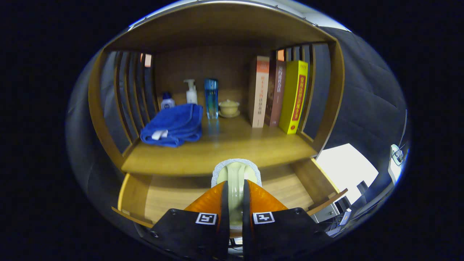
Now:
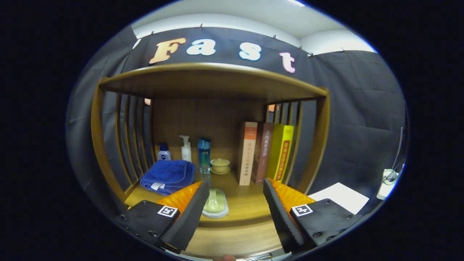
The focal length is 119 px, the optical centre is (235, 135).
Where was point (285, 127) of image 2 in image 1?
[299, 62]
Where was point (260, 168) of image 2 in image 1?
[274, 107]
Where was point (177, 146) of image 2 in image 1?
[182, 93]
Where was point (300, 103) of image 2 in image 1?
[312, 46]
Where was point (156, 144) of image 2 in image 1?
[158, 95]
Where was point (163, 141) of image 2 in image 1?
[166, 91]
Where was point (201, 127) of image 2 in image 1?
[207, 71]
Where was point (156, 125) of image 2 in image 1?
[158, 77]
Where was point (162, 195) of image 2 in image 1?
[165, 148]
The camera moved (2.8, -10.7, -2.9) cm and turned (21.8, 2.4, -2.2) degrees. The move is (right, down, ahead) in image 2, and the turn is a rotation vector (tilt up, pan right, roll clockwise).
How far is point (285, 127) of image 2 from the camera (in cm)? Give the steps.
In image 1: (299, 62)
Lens distortion: too large to triangulate
Depth by eye ≈ 38.5 cm
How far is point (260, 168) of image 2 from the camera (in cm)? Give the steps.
In image 1: (274, 107)
Lens distortion: too large to triangulate
Depth by eye ≈ 47.3 cm
